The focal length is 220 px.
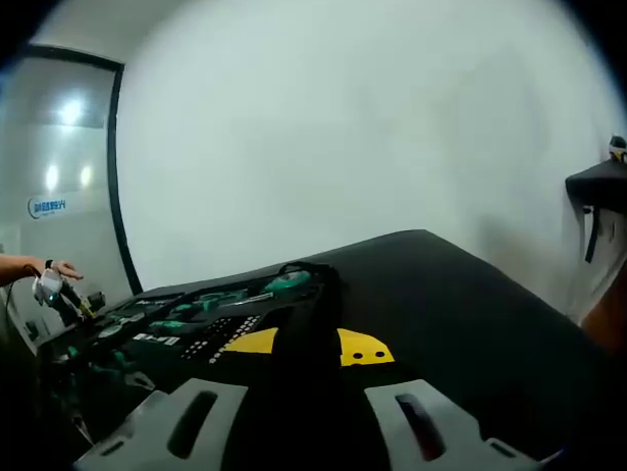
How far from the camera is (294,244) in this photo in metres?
0.603

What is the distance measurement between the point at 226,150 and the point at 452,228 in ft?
2.281

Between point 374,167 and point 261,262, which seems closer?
point 374,167

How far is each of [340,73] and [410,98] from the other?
0.678 ft

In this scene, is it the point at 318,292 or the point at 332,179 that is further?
the point at 332,179

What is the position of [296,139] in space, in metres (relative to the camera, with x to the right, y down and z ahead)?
(-0.047, -0.262, 0.547)

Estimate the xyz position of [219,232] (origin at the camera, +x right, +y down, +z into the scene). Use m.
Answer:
(-0.304, -0.007, 0.655)

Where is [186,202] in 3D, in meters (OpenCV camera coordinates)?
(-0.454, -0.117, 0.670)

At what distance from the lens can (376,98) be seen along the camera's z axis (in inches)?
18.69

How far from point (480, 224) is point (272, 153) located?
62.0 cm

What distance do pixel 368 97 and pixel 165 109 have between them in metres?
0.797

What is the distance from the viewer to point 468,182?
456mm

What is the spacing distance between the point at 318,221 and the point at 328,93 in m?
0.363

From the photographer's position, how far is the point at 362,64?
0.459 meters

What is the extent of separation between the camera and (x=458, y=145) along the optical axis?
444mm

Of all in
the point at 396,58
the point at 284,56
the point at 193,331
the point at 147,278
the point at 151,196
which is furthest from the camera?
the point at 147,278

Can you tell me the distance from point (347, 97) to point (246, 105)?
0.309 meters

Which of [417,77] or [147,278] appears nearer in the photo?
[417,77]

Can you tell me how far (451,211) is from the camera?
19.08 inches

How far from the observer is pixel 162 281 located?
78.1cm

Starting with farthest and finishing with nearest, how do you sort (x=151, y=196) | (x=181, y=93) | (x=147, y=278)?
1. (x=147, y=278)
2. (x=151, y=196)
3. (x=181, y=93)

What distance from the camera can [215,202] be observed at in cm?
64.0

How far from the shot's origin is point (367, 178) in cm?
52.6
